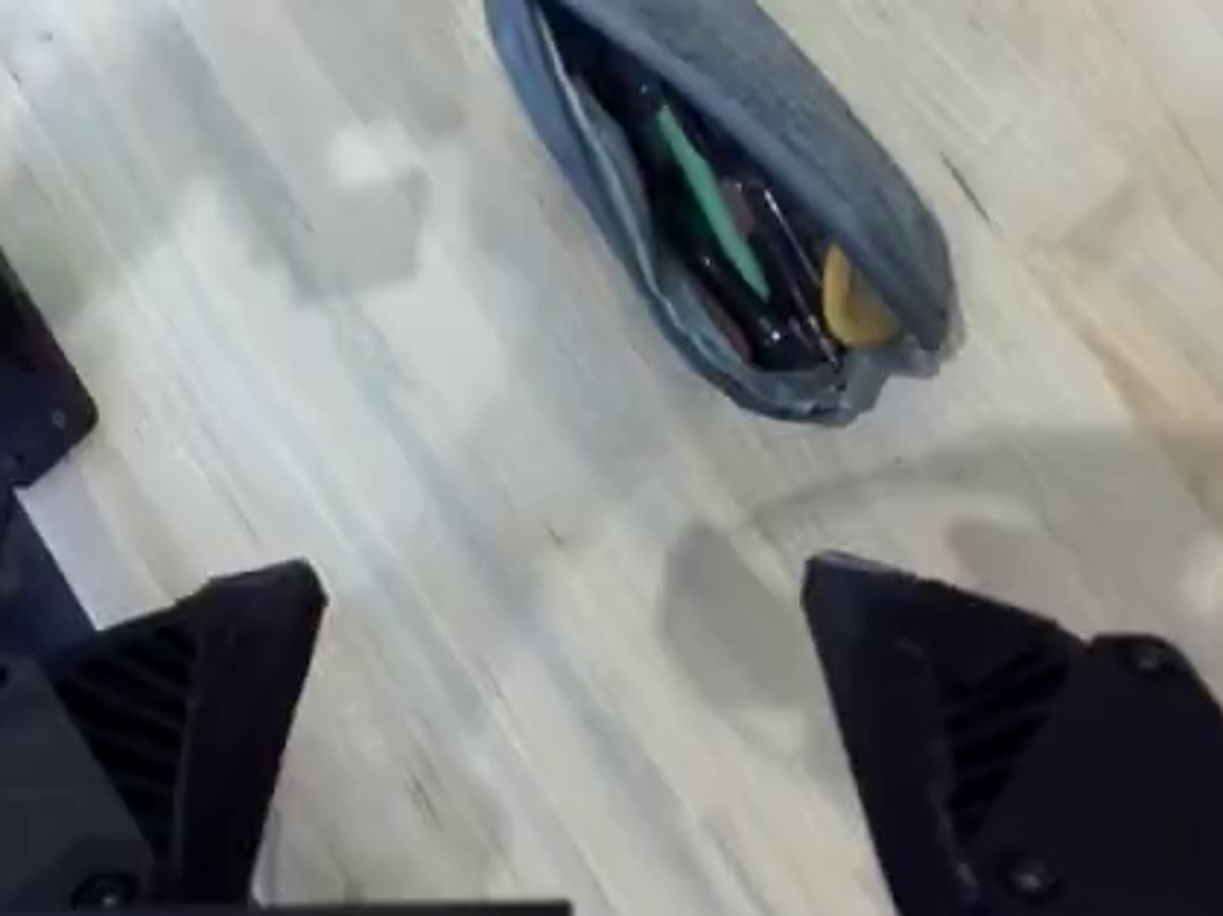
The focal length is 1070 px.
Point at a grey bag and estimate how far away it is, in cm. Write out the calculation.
Position in the image: (707, 45)
Edges: (614, 246), (841, 103)
Size in the image = √((841 - 614)² + (246 - 103)²) = 268 px
Actual size ≈ 9.3 cm
Distance = focal length × actual size / size in the image = 1070 × 9.3 / 268 = 37.1 cm
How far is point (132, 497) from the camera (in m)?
0.529
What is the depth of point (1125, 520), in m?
0.384
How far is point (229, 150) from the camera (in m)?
0.493
